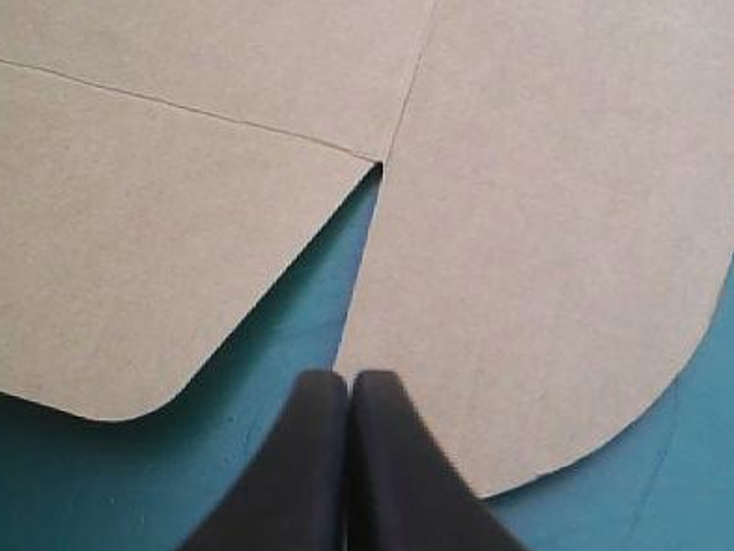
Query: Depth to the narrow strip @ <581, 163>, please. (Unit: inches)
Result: Approximately 9.7 inches.
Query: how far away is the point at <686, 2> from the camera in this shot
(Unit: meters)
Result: It's roughly 0.267 meters from the lens.
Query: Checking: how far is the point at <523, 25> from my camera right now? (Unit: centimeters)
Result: Roughly 26.2 centimeters from the viewpoint.
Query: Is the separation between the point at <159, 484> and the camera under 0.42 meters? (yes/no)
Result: yes
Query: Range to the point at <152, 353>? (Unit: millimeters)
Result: I'd say 220 millimeters.
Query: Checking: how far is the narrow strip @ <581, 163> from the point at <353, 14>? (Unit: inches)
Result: Roughly 3.0 inches.
